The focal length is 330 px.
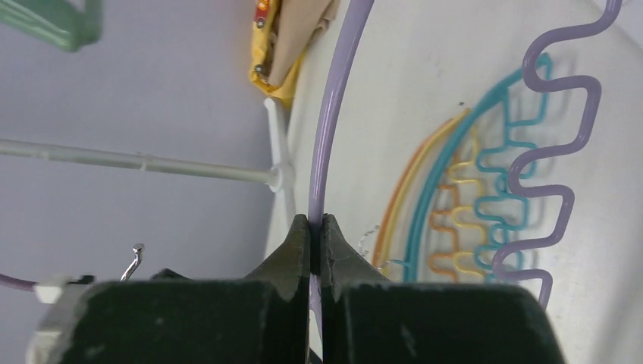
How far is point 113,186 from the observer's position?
1.916 feet

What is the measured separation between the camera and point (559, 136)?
284 mm

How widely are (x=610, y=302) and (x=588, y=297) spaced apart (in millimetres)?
13

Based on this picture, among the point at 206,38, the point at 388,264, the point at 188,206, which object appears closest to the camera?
the point at 388,264

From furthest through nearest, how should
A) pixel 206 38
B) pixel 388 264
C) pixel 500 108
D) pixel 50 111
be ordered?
pixel 206 38
pixel 50 111
pixel 388 264
pixel 500 108

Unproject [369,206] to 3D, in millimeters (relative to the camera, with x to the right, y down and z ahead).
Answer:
(70, 33, 464)

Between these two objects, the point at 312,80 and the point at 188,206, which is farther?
the point at 188,206

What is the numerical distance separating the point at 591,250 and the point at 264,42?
57.6 cm

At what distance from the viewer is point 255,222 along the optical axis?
0.76 metres

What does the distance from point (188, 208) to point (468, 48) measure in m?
0.57

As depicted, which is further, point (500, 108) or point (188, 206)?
point (188, 206)

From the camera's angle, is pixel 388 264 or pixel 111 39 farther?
pixel 111 39

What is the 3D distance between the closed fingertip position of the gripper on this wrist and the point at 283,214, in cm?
47.5

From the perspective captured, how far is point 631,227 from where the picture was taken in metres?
0.24

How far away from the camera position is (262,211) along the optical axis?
76.5 centimetres

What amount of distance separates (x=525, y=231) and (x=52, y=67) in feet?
2.22

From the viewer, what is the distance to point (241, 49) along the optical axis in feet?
2.17

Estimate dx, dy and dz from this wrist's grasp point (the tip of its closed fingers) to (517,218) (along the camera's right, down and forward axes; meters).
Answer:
(0.187, 0.017, 0.156)

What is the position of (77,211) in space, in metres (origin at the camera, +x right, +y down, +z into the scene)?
(-0.419, 0.050, 0.561)

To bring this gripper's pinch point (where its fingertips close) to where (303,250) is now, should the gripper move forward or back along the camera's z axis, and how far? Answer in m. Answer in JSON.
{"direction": "back", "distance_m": 0.051}

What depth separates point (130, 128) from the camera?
0.58m

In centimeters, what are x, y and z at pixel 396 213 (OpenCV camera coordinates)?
(9.7, 3.9, 41.8)

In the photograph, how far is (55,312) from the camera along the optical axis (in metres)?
0.21

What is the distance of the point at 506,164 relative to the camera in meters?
0.32

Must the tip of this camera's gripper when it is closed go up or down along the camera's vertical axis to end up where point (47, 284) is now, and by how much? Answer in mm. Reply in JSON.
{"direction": "down", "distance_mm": 53}

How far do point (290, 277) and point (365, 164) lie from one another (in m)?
0.41

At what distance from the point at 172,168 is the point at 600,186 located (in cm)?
52.8
